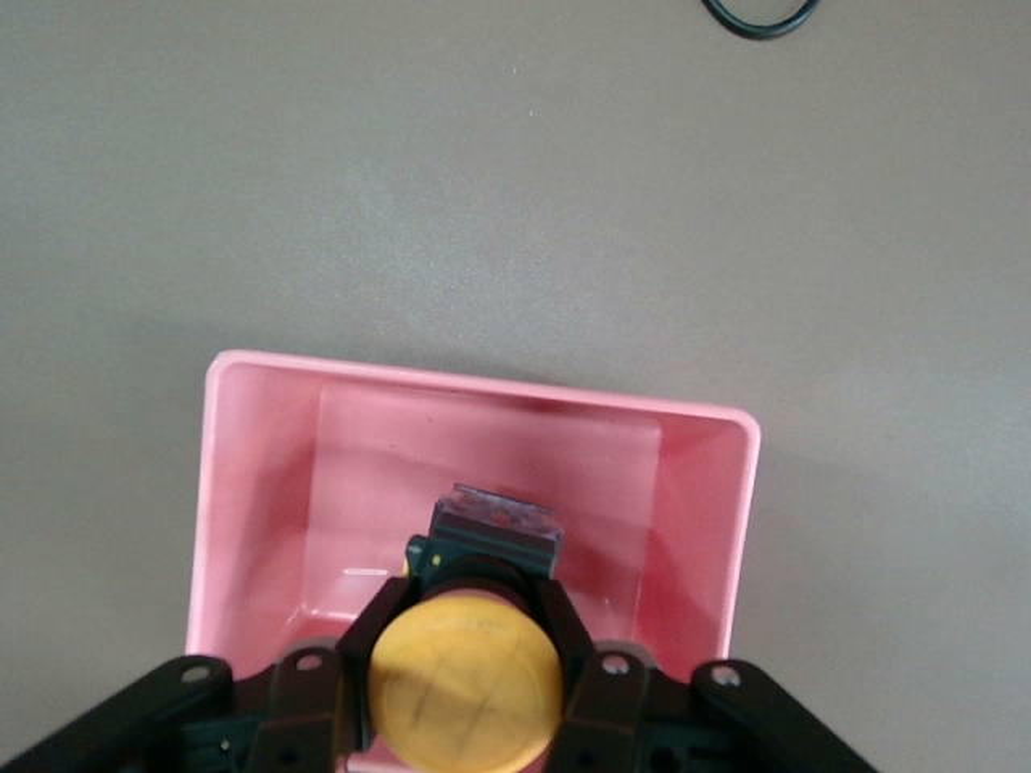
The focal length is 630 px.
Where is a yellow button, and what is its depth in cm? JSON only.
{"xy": [467, 672], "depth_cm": 11.9}
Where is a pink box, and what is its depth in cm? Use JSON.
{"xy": [331, 458], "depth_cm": 22.7}
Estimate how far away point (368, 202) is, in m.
0.225
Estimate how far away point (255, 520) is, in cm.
18.4
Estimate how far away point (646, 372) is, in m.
0.230
